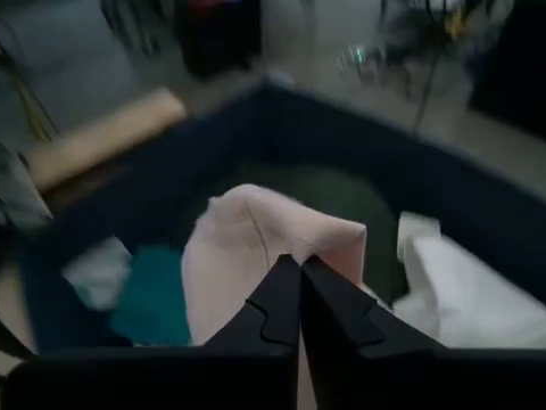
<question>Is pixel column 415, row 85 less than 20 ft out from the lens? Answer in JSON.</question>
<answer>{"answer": true}</answer>
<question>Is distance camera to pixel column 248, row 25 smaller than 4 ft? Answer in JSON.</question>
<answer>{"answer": false}</answer>
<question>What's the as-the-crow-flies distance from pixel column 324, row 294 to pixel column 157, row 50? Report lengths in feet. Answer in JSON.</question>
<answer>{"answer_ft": 8.5}</answer>
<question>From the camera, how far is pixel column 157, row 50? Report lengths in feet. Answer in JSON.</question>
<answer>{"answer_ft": 7.7}</answer>
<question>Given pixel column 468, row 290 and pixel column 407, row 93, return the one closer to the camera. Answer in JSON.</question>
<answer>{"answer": "pixel column 468, row 290"}</answer>
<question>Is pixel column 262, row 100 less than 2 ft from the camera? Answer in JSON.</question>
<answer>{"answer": true}</answer>
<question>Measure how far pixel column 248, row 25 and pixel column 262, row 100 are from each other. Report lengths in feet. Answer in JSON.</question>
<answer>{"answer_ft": 6.1}</answer>
